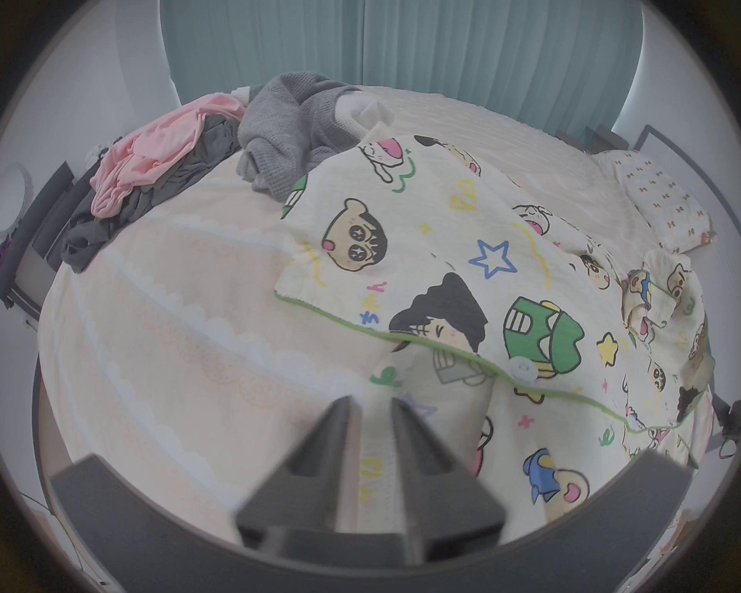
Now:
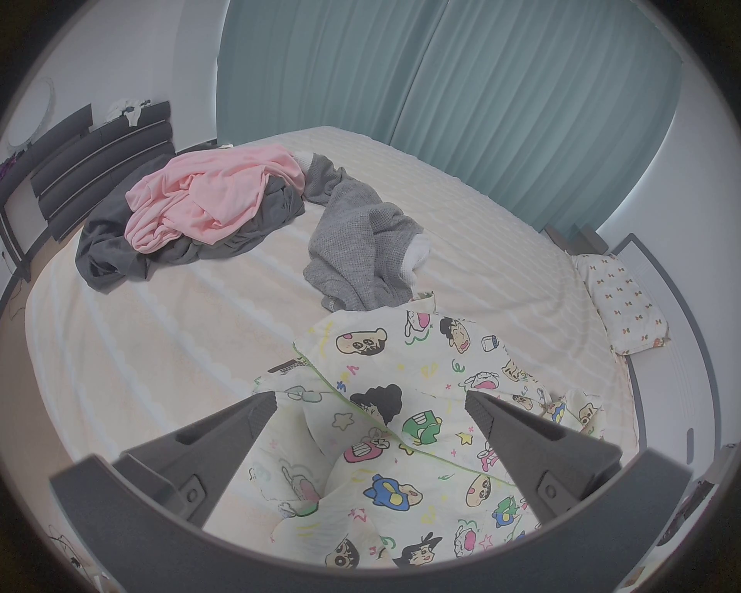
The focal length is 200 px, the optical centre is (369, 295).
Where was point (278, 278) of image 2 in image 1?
[217, 188]
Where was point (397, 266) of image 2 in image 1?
[329, 113]
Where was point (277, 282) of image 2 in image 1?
[214, 191]
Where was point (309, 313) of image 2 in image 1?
[240, 201]
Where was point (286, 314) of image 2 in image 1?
[216, 210]
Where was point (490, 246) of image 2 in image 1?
[487, 132]
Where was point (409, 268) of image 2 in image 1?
[347, 115]
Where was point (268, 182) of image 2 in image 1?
[205, 119]
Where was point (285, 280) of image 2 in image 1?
[222, 187]
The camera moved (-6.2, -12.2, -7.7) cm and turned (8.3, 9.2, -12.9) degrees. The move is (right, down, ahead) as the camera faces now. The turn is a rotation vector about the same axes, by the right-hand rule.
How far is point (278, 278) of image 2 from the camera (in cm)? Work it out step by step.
Same point in image 1: (217, 188)
Lens distortion: too large to triangulate
Estimated depth ≈ 25.7 cm
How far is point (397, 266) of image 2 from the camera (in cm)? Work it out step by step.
Same point in image 1: (329, 113)
Lens distortion: too large to triangulate
Estimated depth ≈ 24.7 cm
